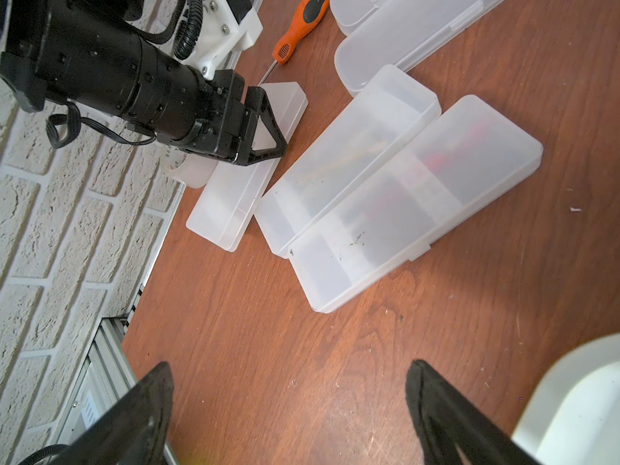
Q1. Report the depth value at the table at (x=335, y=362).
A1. Close to 24.3 cm.

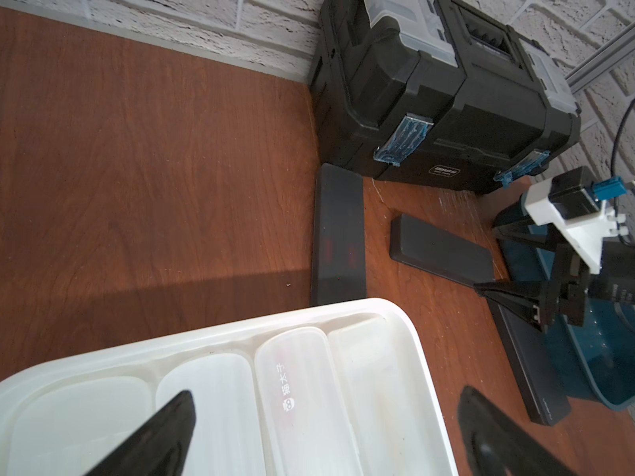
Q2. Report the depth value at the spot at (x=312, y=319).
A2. Close to 25.4 cm.

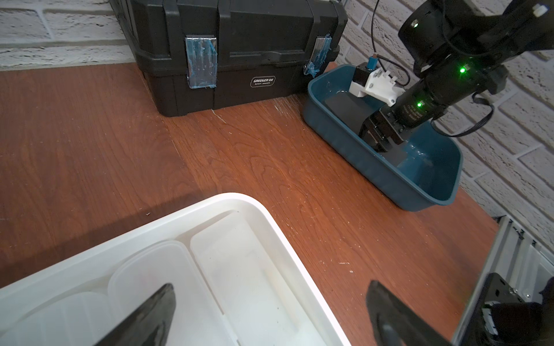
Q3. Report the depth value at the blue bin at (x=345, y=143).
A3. Close to 40.4 cm.

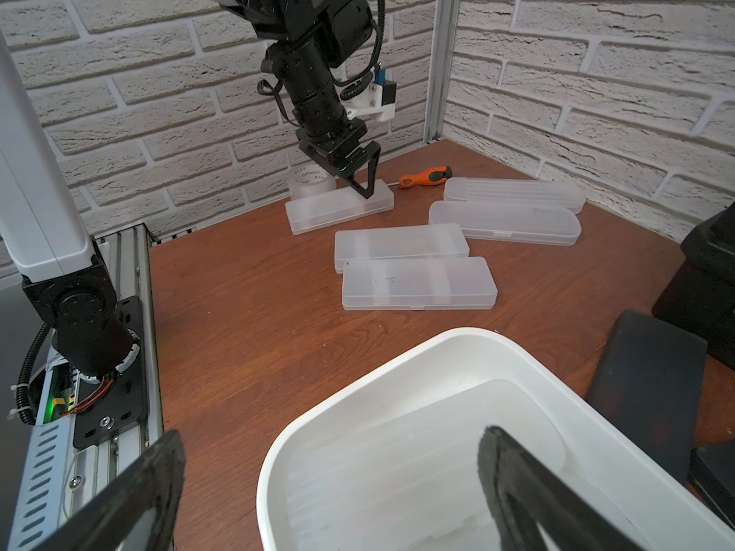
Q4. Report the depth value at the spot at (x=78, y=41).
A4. Close to 40.2 cm.

